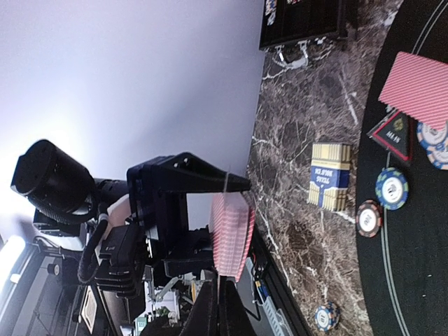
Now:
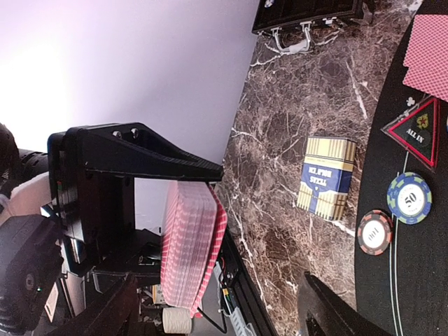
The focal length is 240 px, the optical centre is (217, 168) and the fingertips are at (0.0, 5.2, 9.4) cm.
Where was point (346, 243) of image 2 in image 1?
[349, 229]
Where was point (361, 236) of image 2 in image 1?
[358, 223]
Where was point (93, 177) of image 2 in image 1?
[162, 196]
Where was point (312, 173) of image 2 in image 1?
[318, 174]
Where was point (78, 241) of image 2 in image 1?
[153, 240]
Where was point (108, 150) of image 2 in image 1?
[172, 176]
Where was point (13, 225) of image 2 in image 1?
[118, 232]
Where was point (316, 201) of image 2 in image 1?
[322, 196]
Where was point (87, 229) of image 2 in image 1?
[160, 231]
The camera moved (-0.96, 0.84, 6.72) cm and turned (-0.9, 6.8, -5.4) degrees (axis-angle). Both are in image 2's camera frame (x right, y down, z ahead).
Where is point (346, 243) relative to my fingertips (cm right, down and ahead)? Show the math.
Match in image 1: (349, 229)
Lens distortion: significant, but it mostly cancels in the depth
Corrected for the turn = (349, 229) rotated by (0.9, -6.8, 5.4) degrees = (308, 232)
Shift in x = 308 − 346 = -38 px
Pixels from centre = 308 − 217 = 91 px
Depth = (focal length × move right − pixels from centre × move ahead) ÷ shift = (240 × (-0.96) − 91 × 6.72) ÷ (-38) = (-230.4 − 611.52) ÷ (-38) = -841.92 ÷ (-38) = 22.2 cm
Right of the camera ≈ 13.8 cm
Down from the camera ≈ 8.0 cm
From the fingertips = (right, down, depth) − fingertips = (13.8, 8.0, 22.2) − (0.0, 5.2, 9.4) = (13.8, 2.8, 12.8) cm
Between the fingers? no
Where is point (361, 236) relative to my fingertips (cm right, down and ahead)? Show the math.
Match in image 1: (358, 223)
Lens distortion: significant, but it mostly cancels in the depth
Corrected for the turn = (358, 223) rotated by (0.9, -6.8, 5.4) degrees = (317, 227)
Shift in x = 317 − 361 = -44 px
Pixels from centre = 317 − 217 = 100 px
Depth = (focal length × move right − pixels from centre × move ahead) ÷ shift = (240 × (-0.96) − 100 × 6.72) ÷ (-44) = (-230.4 − 672) ÷ (-44) = -902.4 ÷ (-44) = 20.5 cm
Right of the camera ≈ 14.5 cm
Down from the camera ≈ 6.9 cm
From the fingertips = (right, down, depth) − fingertips = (14.5, 6.9, 20.5) − (0.0, 5.2, 9.4) = (14.5, 1.7, 11.1) cm
Between the fingers? no
